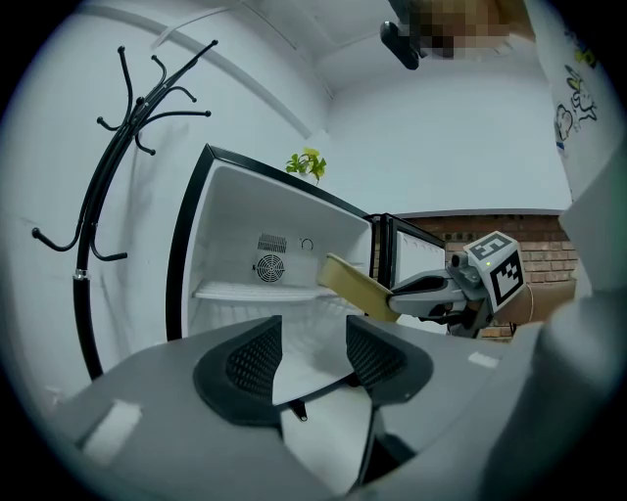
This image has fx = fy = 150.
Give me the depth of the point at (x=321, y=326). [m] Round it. 0.47 metres
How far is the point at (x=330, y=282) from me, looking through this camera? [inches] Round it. 9 inches
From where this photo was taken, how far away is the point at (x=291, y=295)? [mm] 298 millimetres
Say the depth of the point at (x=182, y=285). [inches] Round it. 6 inches
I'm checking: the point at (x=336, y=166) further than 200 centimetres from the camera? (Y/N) N
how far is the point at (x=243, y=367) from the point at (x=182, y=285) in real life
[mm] 158 millimetres
